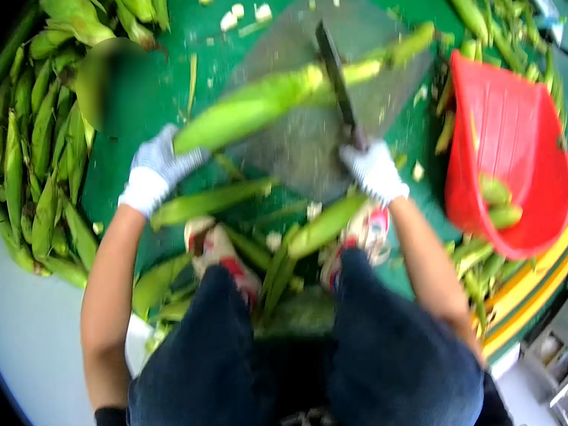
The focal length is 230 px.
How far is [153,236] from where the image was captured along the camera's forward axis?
487 mm

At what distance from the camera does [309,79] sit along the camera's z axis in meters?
0.336

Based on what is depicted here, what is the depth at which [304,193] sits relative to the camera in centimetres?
45.0

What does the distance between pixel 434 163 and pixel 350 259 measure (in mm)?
341

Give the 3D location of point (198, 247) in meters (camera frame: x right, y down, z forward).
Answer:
(-0.174, 0.067, 0.446)

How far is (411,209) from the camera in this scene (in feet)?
0.965

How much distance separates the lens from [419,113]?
0.416 meters

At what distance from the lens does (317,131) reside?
0.410 m

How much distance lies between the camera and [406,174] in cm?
46.3

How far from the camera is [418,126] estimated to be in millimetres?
427

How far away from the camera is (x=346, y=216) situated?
448mm

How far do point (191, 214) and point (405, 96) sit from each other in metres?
0.499

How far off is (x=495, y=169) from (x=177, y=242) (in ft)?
2.757

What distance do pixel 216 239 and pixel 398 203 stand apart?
34.4 centimetres

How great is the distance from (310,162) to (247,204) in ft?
0.490

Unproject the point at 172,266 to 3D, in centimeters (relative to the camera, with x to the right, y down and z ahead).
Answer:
(-24.1, 11.2, 44.7)

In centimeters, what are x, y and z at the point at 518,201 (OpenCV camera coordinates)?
(75.1, -3.8, 46.1)
